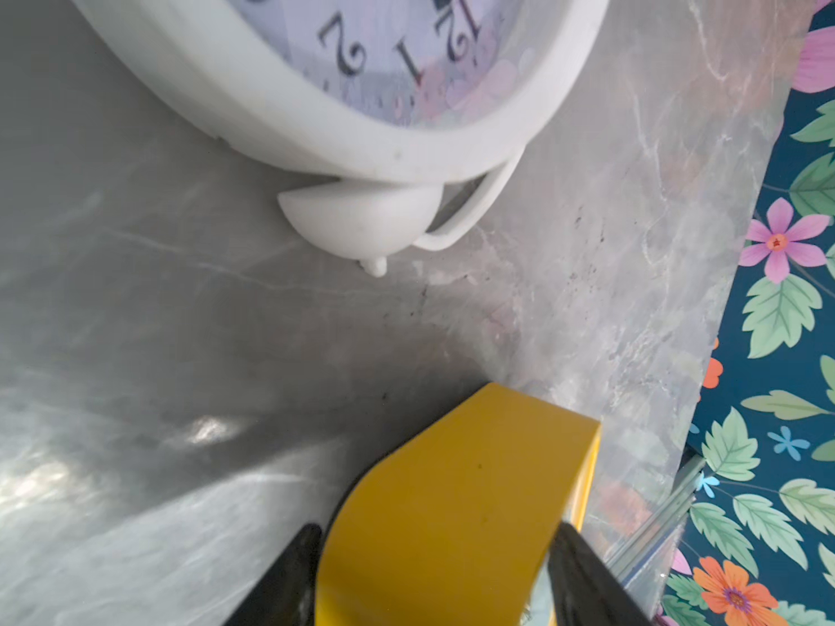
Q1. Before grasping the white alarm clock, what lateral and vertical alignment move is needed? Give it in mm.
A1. Needs 4 mm to the left and 92 mm up to point at the white alarm clock.

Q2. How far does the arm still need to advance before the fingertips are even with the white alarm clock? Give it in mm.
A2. The white alarm clock: 11 mm.

